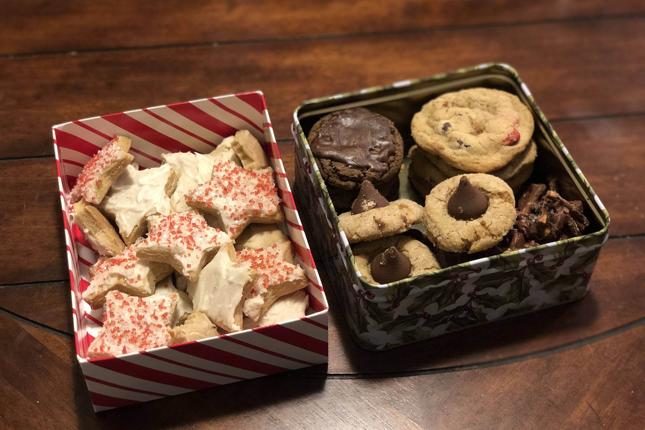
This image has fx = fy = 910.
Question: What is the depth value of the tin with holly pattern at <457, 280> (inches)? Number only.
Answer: 24.2

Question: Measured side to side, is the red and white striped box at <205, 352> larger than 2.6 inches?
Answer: Yep

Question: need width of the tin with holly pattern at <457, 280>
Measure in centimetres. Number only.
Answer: 21.4

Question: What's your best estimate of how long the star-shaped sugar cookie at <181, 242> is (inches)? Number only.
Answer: 2.5

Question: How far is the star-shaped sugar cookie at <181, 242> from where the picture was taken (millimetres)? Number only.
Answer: 624

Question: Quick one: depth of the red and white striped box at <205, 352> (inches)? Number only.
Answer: 23.2

